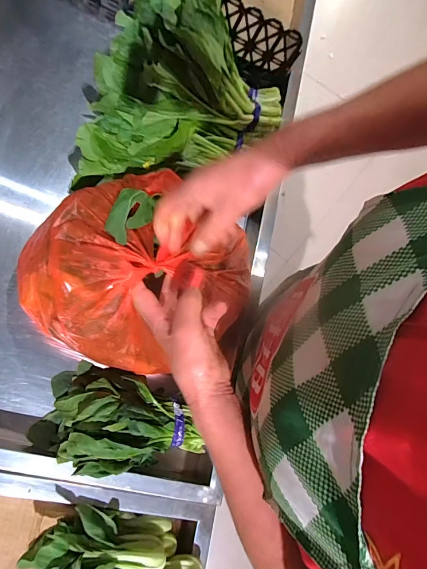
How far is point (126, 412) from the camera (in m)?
0.480
